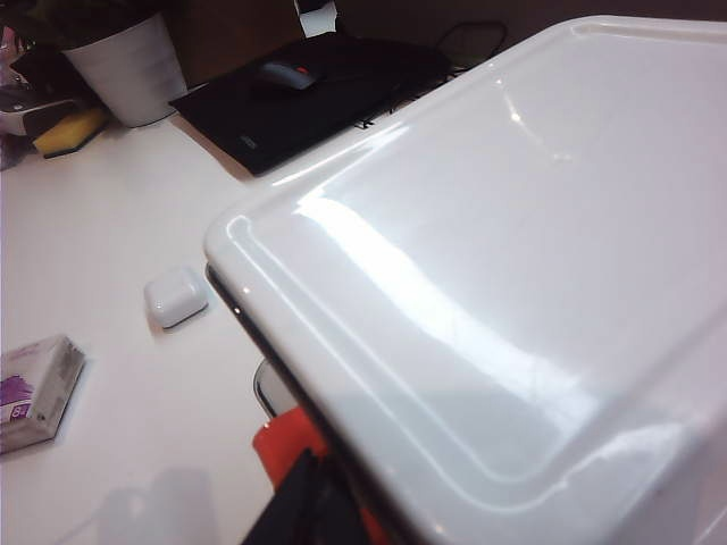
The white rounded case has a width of 43 mm.
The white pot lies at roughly 773 mm from the camera.
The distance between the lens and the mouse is 657 mm.
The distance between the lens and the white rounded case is 385 mm.
